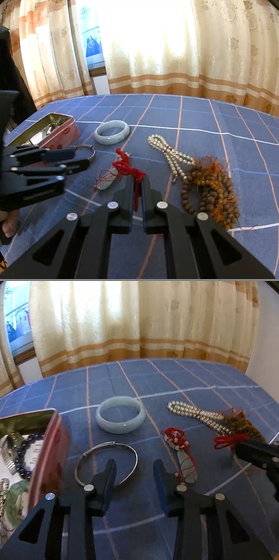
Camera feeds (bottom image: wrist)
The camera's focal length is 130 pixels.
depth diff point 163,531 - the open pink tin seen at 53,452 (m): -0.026
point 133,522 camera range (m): 0.093
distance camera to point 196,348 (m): 0.814
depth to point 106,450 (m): 0.152
